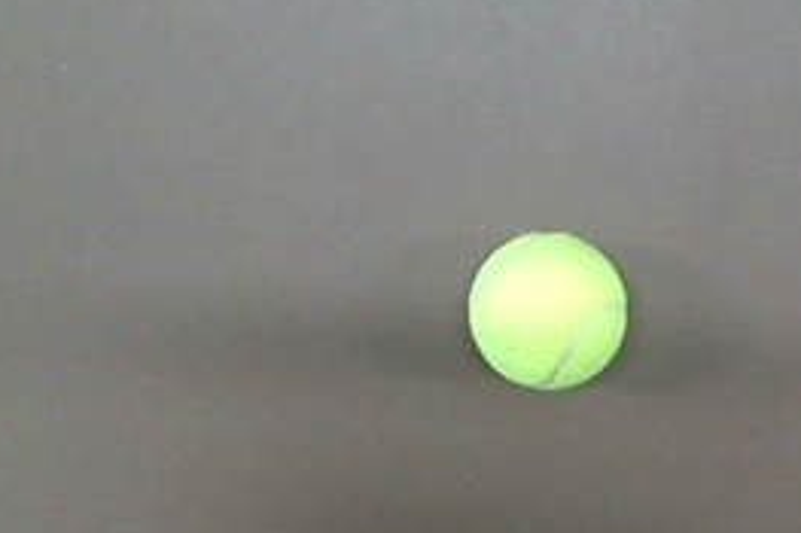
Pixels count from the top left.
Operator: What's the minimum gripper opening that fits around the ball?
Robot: 7 cm
